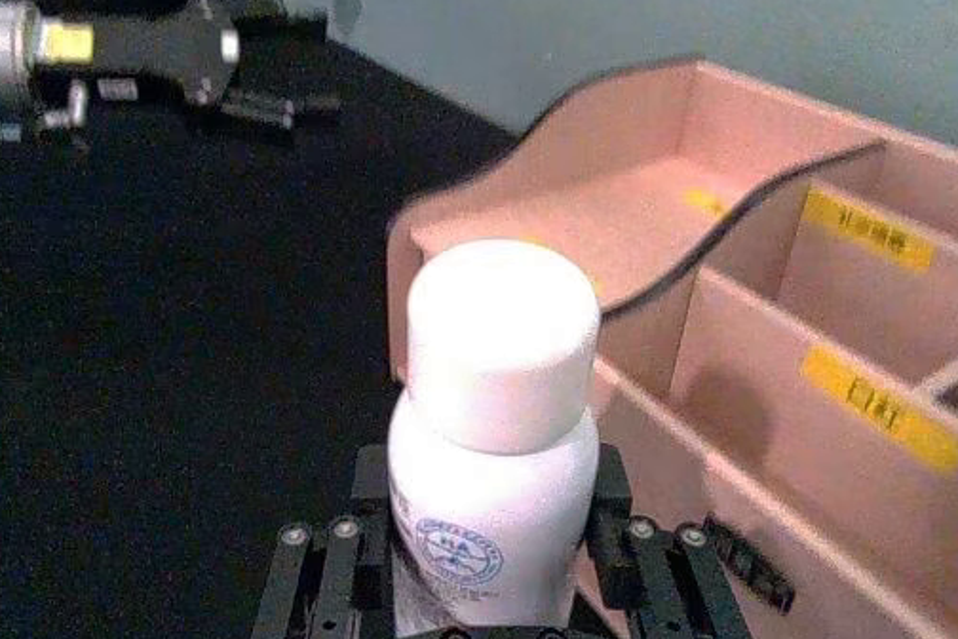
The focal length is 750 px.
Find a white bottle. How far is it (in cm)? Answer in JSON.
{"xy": [493, 434], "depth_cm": 12.2}
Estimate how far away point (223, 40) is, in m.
0.40
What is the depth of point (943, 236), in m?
0.30
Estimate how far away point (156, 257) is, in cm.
46.8
